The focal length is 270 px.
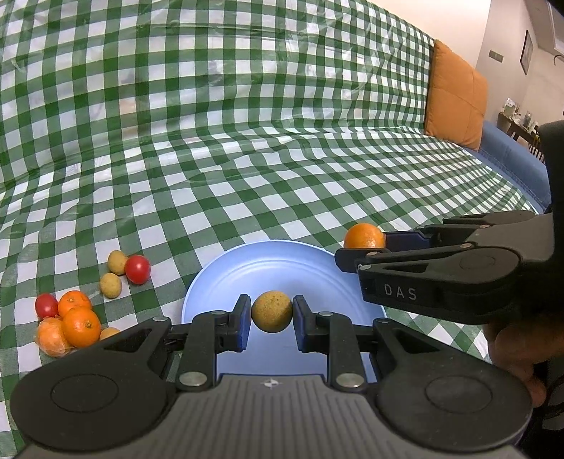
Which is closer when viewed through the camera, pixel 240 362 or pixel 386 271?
pixel 386 271

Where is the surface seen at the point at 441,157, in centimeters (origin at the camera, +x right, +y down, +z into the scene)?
(53.9, -24.5, 76.2)

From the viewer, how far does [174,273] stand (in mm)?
279

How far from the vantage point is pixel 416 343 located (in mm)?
75

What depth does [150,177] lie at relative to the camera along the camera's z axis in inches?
15.48

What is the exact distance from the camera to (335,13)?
52.4 centimetres

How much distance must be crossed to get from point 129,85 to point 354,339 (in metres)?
0.53

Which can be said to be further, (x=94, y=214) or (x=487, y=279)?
(x=94, y=214)

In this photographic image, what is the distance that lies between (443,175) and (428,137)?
0.28m

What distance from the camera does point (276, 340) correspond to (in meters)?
0.24

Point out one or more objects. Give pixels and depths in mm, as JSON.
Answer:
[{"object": "tan fruit", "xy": [271, 311], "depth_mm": 133}, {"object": "orange cushion", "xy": [456, 94], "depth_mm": 851}, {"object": "blue plate", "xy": [280, 265], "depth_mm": 303}, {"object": "green checked cloth", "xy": [244, 159], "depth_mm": 467}]

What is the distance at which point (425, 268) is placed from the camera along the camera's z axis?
0.12m

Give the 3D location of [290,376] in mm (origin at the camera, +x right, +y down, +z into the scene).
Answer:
(3, 37, 61)

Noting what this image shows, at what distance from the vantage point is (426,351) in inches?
2.78

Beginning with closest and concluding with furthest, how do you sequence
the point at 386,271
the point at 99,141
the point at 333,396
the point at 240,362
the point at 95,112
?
the point at 333,396
the point at 386,271
the point at 240,362
the point at 95,112
the point at 99,141

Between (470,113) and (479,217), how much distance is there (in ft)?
3.83

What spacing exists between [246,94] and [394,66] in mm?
550

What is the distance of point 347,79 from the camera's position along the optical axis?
0.64 meters
